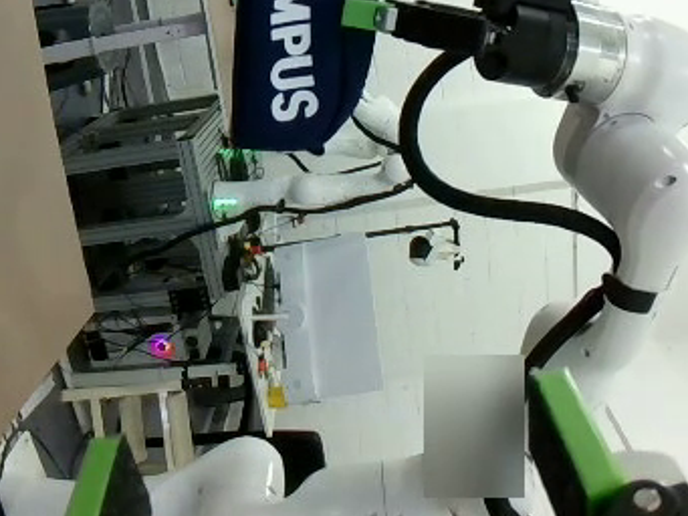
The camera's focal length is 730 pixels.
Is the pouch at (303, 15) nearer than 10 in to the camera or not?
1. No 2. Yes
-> 1
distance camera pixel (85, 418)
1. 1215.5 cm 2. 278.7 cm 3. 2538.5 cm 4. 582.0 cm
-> 2
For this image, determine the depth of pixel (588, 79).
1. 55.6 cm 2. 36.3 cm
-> 1
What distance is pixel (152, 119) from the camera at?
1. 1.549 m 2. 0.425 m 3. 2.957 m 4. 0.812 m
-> 3
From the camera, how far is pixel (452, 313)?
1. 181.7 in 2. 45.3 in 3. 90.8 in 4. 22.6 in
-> 1
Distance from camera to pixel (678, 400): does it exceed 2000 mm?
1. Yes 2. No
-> 1
